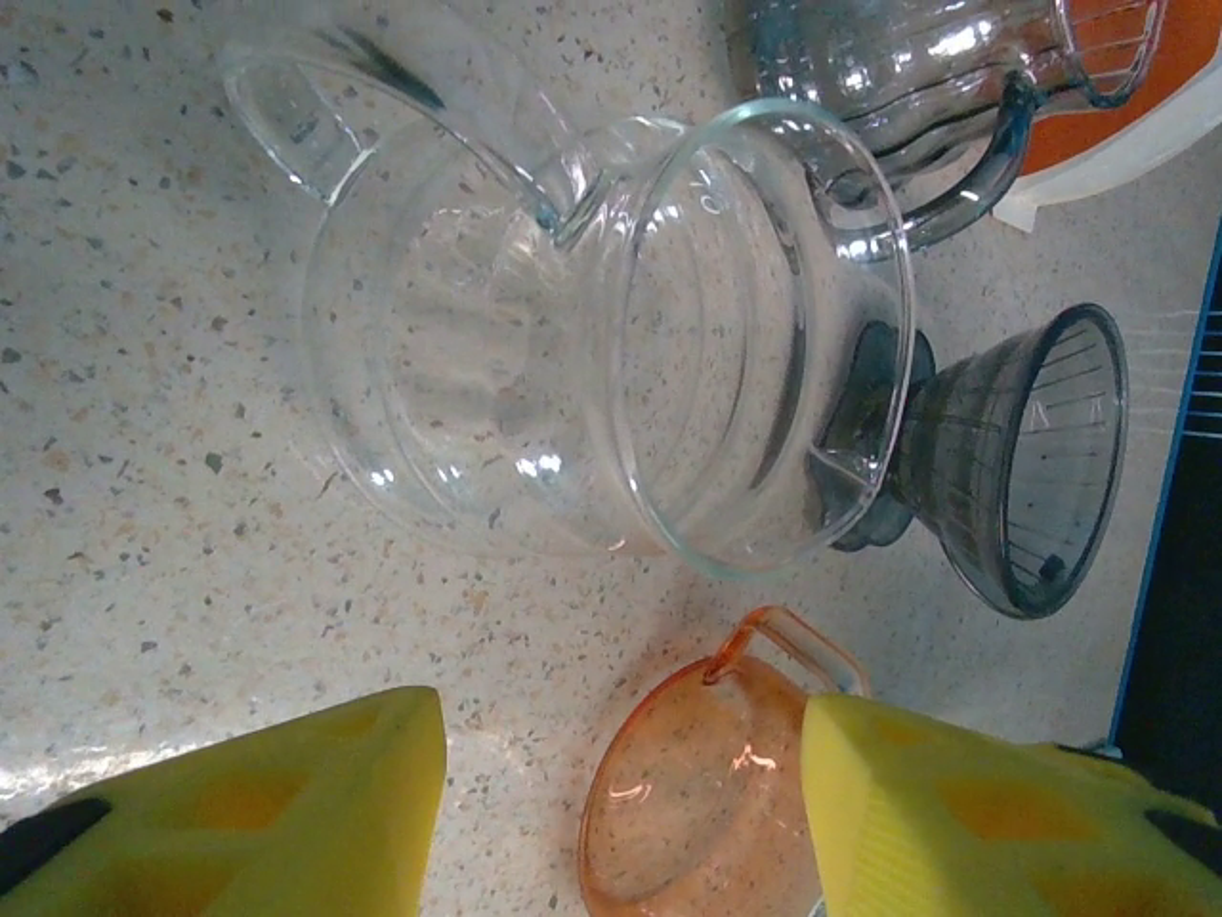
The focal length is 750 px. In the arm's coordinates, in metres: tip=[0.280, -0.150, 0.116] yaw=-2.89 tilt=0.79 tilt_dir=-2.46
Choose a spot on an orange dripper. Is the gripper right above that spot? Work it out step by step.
Orange dripper: at (716, 805)
Where the gripper would land: (316, 548)
Gap right in the picture ~ 0.142 m
Gap up in the picture ~ -0.130 m
Picture right, in the arm's axes = (cos(yaw), sin(yaw)) = (cos(-2.89), sin(-2.89)) = (-0.969, -0.249)
Picture up, in the arm's axes = (-sin(yaw), cos(yaw)) = (0.249, -0.969)
Move = gap right * picture right + gap up * picture up = 0.142 * (-0.969, -0.249) + (-0.130) * (0.249, -0.969) = (-0.170, 0.091) m
New position = tip + move = (0.280, -0.150) + (-0.170, 0.091) = (0.110, -0.059) m
Distance to move = sqrt((-0.170)**2 + 0.091**2) = 0.193 m
Lined up (within 0.02 m)? 0.193 >= 0.02, so no
